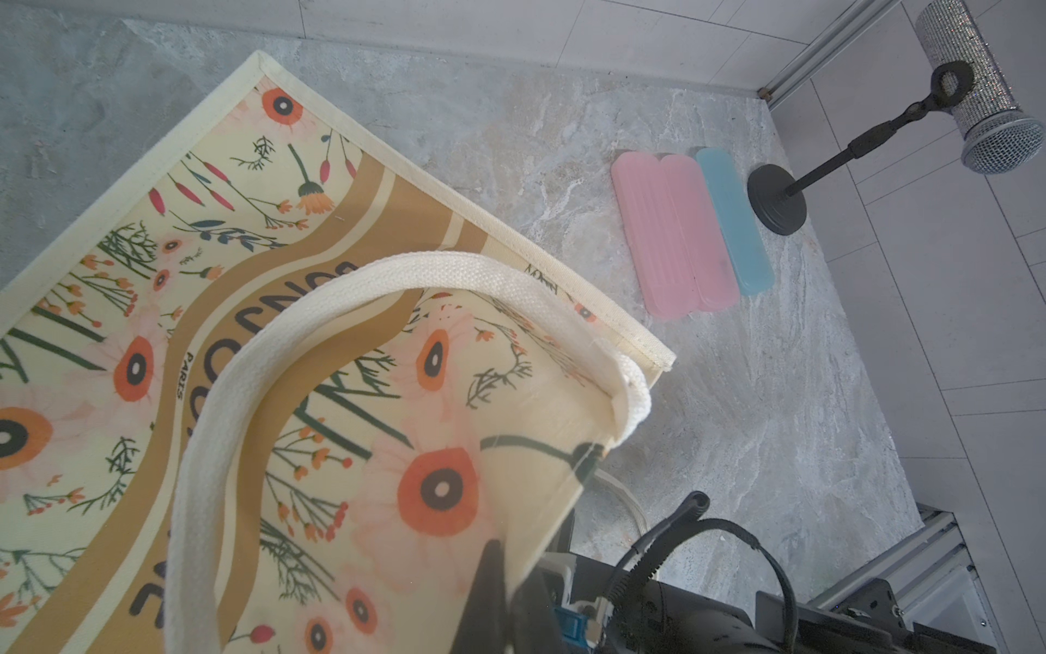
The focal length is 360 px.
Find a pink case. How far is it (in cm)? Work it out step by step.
Pixel: (677, 246)
Edge pixels: (650, 154), (695, 309)
Size in pixels = sqrt((695 - 650)**2 + (309 - 154)**2) = 161 px
True size ~ 21.0 cm
Distance from the camera = focal length * true size / size in pixels = 360 * 21.0 / 161 = 47.0 cm
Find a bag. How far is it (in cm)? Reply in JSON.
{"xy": [332, 461], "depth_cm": 14.8}
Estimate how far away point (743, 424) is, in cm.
47.5
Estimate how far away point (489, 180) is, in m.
0.424
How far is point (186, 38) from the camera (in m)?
0.348
